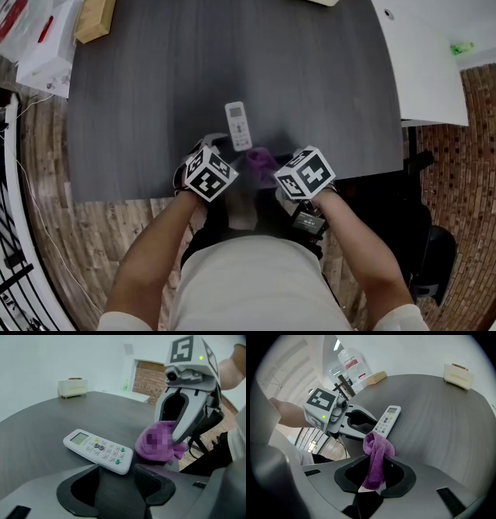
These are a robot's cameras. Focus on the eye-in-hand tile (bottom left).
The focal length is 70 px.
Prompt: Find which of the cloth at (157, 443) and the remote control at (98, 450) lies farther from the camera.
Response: the remote control

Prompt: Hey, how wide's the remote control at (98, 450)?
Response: ~4.5 centimeters

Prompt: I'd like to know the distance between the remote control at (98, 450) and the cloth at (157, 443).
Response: ~8.9 centimeters

